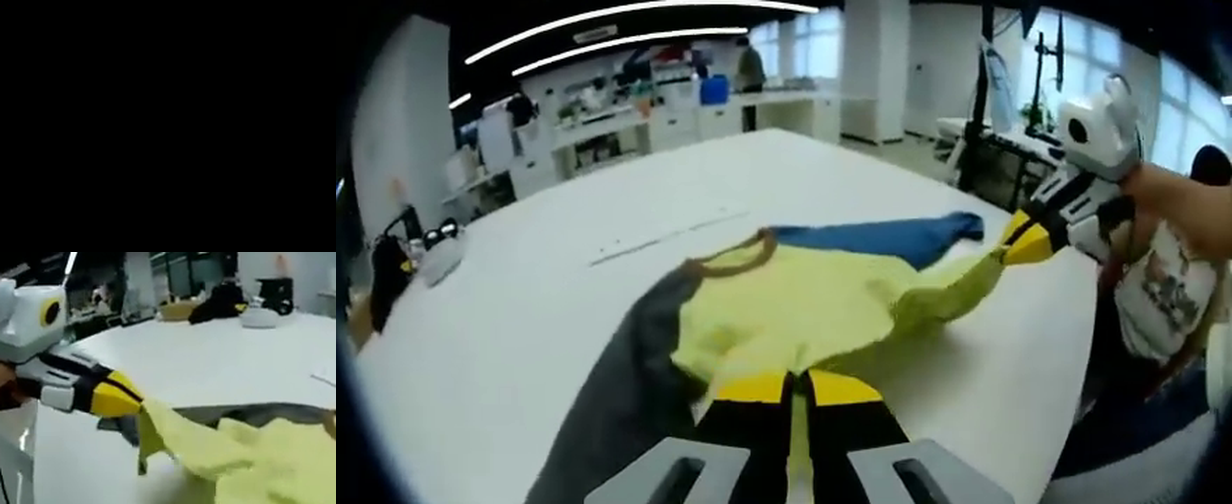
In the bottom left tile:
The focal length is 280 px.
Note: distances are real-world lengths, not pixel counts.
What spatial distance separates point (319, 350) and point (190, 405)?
429 millimetres

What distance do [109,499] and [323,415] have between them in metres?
0.338

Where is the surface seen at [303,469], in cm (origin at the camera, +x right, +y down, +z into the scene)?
(15.7, 10.4, 28.1)

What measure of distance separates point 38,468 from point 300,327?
0.978 m

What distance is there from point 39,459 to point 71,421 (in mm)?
130

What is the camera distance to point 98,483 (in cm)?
36.9

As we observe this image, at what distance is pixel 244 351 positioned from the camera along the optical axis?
0.773m

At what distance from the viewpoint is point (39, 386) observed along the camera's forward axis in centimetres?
24.9

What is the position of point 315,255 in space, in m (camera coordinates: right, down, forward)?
(1.570, -1.609, 2.812)

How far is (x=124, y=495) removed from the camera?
1.086 ft

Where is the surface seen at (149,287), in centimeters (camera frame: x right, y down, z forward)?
(-49.9, -194.2, 580.1)

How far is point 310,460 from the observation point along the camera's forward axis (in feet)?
0.973

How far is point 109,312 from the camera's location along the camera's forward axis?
5349 mm

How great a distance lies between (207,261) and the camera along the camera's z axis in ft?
17.314

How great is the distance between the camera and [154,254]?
18.501ft

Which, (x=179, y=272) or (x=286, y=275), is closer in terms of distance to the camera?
(x=286, y=275)

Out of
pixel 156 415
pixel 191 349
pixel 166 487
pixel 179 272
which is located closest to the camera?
pixel 156 415

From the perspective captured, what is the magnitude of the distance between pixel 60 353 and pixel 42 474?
0.250 metres

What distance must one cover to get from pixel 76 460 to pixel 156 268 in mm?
5830

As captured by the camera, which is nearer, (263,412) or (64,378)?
(64,378)

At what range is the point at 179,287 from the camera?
5.806m

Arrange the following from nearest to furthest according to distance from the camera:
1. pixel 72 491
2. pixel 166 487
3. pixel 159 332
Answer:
pixel 166 487 < pixel 72 491 < pixel 159 332

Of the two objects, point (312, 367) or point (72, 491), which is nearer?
point (72, 491)
